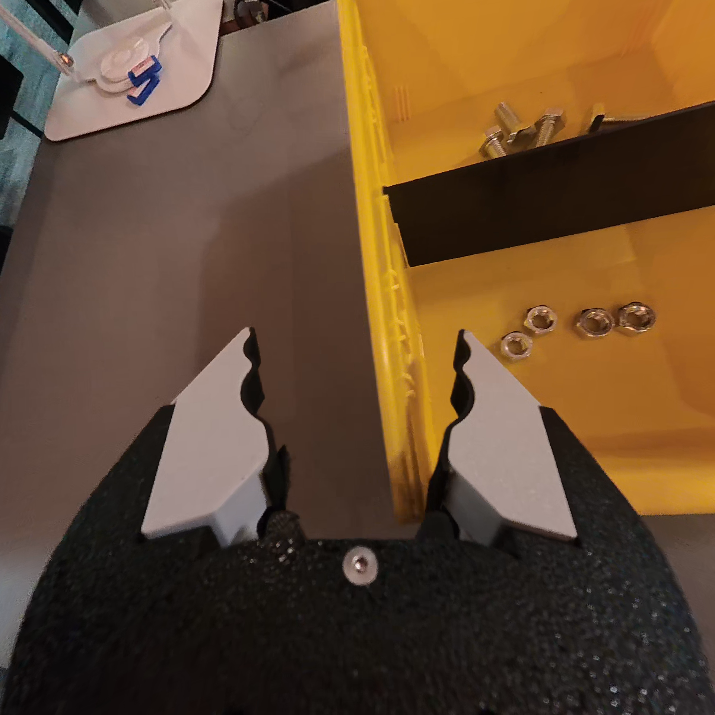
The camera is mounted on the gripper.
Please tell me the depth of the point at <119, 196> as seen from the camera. approx. 11.9 in
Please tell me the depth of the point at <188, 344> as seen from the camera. approx. 9.5 in
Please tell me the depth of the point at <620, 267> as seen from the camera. approx. 7.2 in
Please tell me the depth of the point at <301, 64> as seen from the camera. approx. 11.3 in
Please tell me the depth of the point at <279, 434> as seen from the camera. approx. 8.1 in
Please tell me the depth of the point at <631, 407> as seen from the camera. approx. 6.5 in
